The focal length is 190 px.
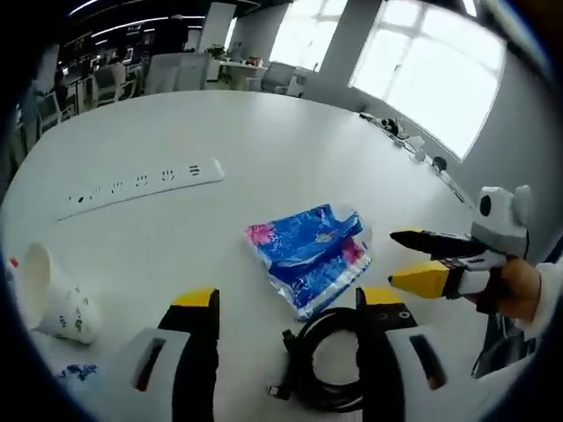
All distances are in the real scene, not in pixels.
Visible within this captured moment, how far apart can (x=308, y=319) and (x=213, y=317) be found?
0.338 ft

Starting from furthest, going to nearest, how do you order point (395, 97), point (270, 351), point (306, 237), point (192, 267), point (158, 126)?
point (395, 97) > point (158, 126) > point (306, 237) > point (192, 267) > point (270, 351)

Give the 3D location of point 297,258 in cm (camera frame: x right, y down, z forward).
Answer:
(1.4, 4.3, 16.4)

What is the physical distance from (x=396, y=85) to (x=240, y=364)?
2505 mm

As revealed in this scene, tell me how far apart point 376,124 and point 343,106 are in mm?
1429

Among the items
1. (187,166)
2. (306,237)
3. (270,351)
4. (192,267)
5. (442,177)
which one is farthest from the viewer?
(442,177)

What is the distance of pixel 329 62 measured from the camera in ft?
6.770

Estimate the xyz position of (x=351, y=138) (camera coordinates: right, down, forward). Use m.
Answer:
(0.241, -0.248, 0.571)

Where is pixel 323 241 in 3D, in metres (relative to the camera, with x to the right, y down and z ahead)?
(0.045, 0.033, 0.193)

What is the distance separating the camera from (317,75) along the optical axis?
2319 mm

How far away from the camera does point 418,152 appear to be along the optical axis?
824mm

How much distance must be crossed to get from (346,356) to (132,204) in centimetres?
29.4

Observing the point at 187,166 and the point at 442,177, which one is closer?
the point at 187,166

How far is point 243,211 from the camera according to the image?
0.738ft

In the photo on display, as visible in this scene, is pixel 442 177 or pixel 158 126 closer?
pixel 158 126

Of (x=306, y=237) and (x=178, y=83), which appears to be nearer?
(x=306, y=237)

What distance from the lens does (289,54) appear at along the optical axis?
2686 mm

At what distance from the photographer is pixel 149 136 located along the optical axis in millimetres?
288

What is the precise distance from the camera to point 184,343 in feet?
0.169

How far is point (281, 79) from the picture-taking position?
225.1 centimetres

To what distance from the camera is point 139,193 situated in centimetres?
19.3

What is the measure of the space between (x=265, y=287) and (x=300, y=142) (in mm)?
346

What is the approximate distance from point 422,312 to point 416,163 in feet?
2.618
